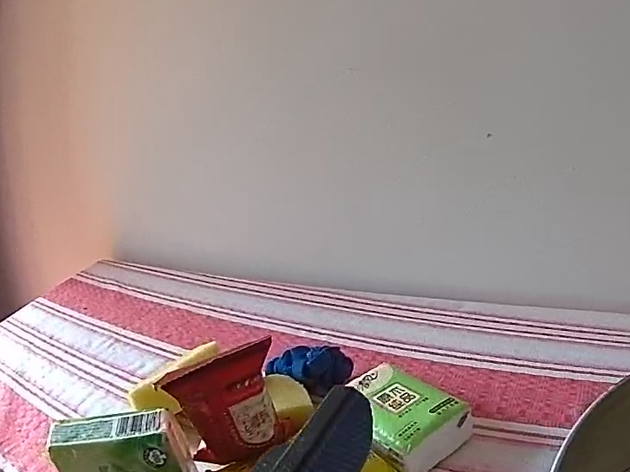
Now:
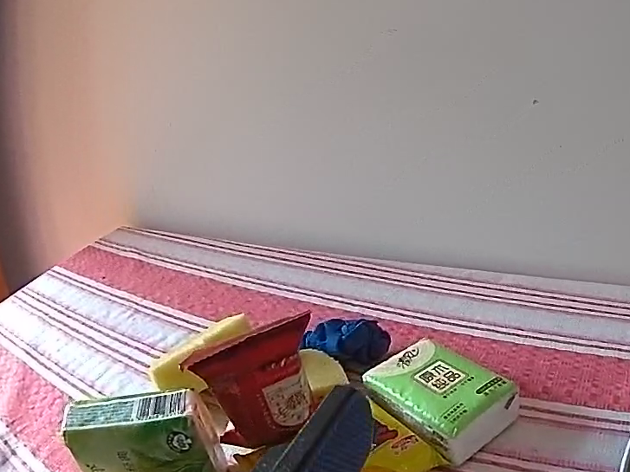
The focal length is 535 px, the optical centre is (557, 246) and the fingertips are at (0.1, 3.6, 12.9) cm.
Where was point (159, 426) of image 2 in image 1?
[136, 442]
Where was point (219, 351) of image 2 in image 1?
[190, 371]
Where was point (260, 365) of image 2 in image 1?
[226, 385]
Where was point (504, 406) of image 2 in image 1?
[457, 424]
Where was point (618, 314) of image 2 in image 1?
[572, 338]
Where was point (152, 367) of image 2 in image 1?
[131, 391]
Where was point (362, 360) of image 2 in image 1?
[326, 384]
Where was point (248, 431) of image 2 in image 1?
[218, 449]
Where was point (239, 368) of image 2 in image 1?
[208, 388]
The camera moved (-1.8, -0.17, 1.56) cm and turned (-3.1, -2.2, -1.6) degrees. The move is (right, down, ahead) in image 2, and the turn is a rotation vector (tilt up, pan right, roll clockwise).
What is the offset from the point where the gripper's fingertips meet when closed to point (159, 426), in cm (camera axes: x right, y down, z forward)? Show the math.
Match in image 1: (136, 442)
Lens distortion: too large to triangulate
Estimated depth ≈ 16.2 cm
Right of the camera ≈ -16.1 cm
Down from the camera ≈ 7.2 cm
Offset = (right, down, depth) - fingertips = (-16.1, 7.2, 16.2) - (0.1, 3.6, 12.9) = (-16.2, 3.6, 3.3) cm
Is that point where the fingertips would close? no
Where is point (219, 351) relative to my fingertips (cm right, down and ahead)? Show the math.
Match in image 1: (190, 371)
Lens distortion: too large to triangulate
Estimated depth ≈ 18.2 cm
Right of the camera ≈ -13.7 cm
Down from the camera ≈ 4.2 cm
Offset = (right, down, depth) - fingertips = (-13.7, 4.2, 18.2) - (0.1, 3.6, 12.9) = (-13.8, 0.6, 5.3) cm
Is that point where the fingertips would close? no
